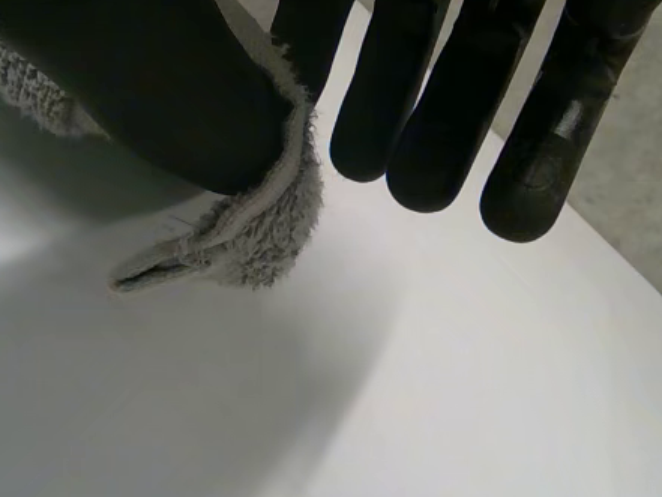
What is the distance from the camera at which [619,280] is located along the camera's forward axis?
1.789 ft

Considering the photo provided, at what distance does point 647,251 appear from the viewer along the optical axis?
631 millimetres

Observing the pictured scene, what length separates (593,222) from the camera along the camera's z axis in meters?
0.64

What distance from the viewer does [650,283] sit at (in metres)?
0.64

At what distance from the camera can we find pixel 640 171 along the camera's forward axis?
0.60 metres

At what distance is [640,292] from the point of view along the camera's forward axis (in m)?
0.56
